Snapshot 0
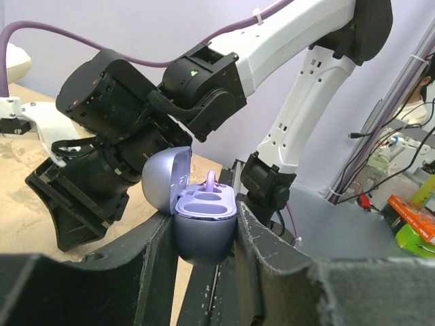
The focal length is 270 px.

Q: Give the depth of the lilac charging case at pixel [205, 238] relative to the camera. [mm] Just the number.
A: 106
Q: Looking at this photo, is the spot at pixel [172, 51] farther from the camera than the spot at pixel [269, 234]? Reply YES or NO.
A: YES.
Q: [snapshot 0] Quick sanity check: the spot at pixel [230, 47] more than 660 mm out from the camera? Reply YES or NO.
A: NO.
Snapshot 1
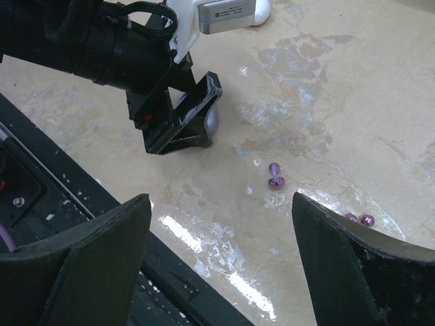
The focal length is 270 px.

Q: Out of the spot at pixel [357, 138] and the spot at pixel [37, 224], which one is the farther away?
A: spot at pixel [37, 224]
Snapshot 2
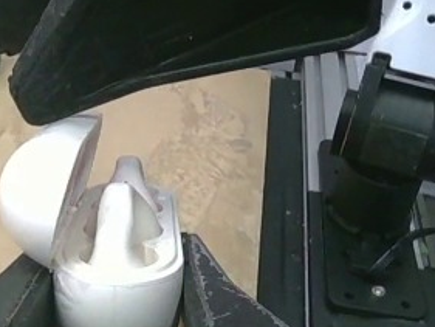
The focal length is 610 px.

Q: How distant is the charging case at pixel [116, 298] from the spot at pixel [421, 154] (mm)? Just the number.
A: 348
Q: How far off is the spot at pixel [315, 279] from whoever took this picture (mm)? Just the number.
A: 469
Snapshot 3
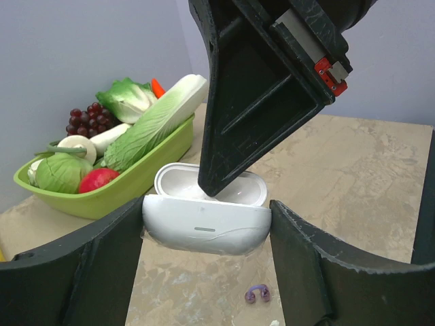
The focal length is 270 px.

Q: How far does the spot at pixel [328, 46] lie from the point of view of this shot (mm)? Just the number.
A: 124
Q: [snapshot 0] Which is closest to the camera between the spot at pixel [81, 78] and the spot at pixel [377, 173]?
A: spot at pixel [81, 78]
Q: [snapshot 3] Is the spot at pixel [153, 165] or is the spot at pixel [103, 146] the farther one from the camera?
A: spot at pixel [103, 146]
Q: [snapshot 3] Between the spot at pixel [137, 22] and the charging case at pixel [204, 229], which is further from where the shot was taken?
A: spot at pixel [137, 22]
